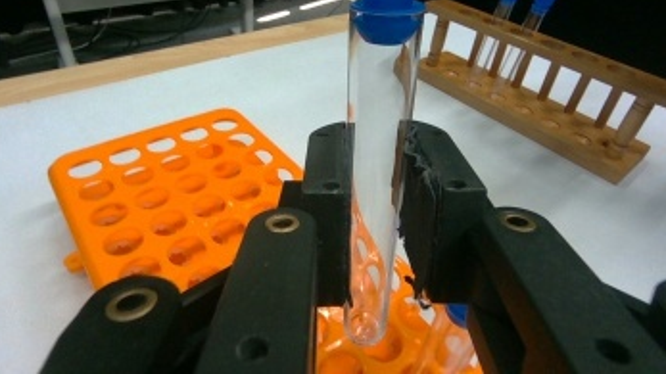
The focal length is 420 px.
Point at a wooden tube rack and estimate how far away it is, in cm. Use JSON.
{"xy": [605, 148], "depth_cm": 37.4}
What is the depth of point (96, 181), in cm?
23.5
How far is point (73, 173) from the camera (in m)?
0.299
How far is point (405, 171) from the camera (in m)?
0.084
